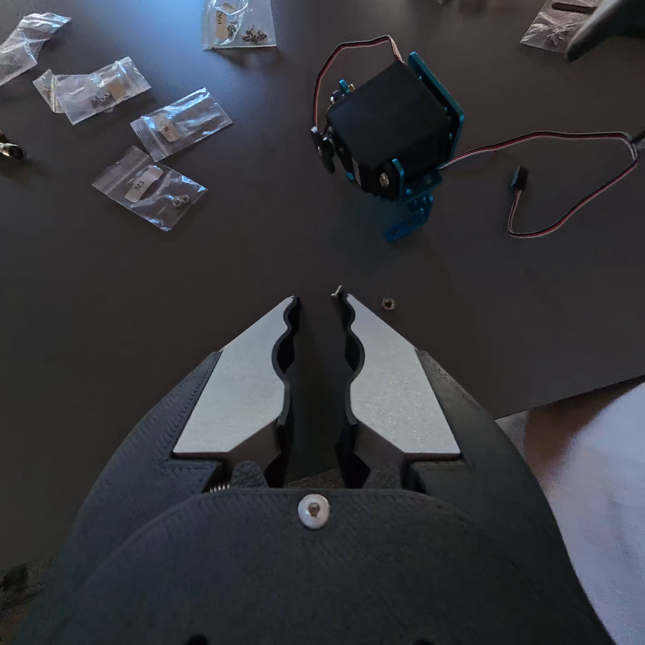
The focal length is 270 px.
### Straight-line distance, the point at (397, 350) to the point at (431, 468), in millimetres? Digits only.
41

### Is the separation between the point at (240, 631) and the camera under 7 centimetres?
Yep

